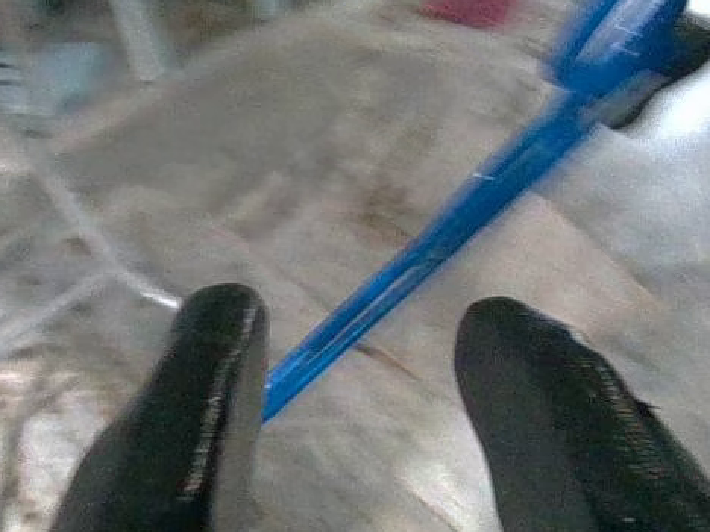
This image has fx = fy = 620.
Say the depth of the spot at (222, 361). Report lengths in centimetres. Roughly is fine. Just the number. 7
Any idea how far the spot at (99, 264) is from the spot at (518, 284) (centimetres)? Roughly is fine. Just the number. 77
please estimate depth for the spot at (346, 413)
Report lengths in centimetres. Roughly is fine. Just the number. 93
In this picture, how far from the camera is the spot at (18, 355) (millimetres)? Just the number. 1021
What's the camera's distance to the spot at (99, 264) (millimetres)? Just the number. 1156
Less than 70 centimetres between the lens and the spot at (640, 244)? No
